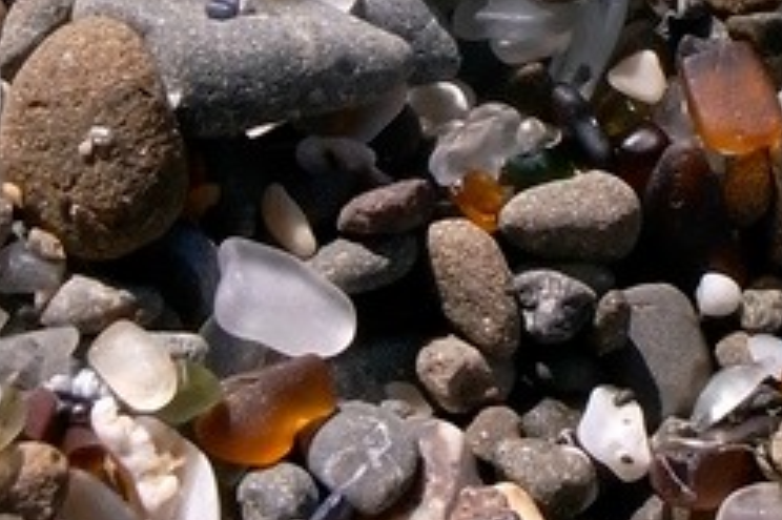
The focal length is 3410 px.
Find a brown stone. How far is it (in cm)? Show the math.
Location: (96, 143)
Edge pixels: (67, 26), (121, 256)
Size in pixels = √((121 − 67)² + (256 − 26)²) = 236 px
Real size ≈ 2.2 cm
Depth = focal length × real size / size in pixels = 3410 × 2.2 / 236 = 31.8 cm
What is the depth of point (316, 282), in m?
0.316
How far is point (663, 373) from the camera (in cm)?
32.9
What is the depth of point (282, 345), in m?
0.314
